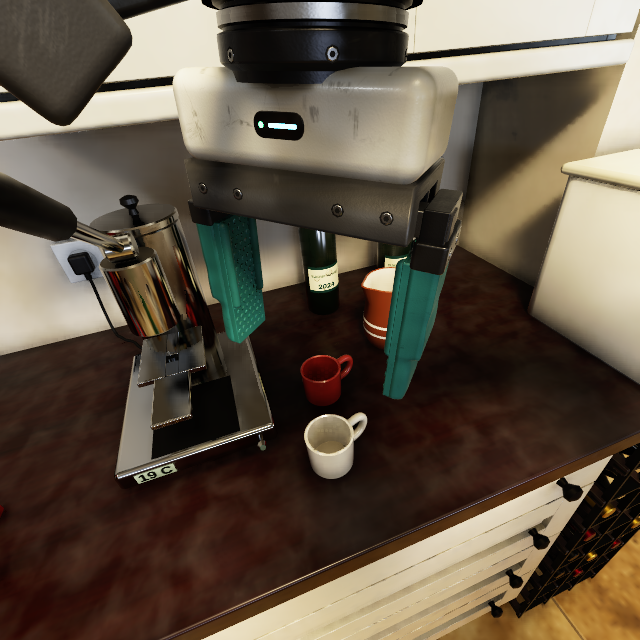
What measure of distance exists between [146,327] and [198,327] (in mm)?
121

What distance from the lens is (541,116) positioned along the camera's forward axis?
0.680 metres

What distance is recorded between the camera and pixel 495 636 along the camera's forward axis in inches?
37.93

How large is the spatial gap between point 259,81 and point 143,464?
0.492 metres

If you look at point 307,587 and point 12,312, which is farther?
point 12,312

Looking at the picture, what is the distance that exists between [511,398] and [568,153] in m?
0.479

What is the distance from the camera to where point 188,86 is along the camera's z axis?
0.396 ft

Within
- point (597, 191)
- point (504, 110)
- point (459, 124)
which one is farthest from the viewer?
point (459, 124)

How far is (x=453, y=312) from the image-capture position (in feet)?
2.417

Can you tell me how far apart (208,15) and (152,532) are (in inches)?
22.29

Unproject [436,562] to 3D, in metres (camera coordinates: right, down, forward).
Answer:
(0.188, 0.391, 0.557)

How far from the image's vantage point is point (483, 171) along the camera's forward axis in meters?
0.854

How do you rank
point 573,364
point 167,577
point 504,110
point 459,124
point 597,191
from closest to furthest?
point 167,577 < point 597,191 < point 573,364 < point 504,110 < point 459,124

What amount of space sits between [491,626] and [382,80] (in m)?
1.372

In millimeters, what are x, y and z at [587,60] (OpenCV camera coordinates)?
(372, -360, 480)

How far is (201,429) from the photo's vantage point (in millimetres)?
496

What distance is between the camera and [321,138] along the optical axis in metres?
0.109

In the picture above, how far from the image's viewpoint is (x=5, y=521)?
1.468ft

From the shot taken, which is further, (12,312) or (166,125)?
(12,312)

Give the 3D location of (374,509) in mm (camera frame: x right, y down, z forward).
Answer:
(66, 230, 420)

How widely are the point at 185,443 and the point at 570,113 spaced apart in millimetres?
855

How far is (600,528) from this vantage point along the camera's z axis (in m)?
0.755

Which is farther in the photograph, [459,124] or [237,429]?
[459,124]
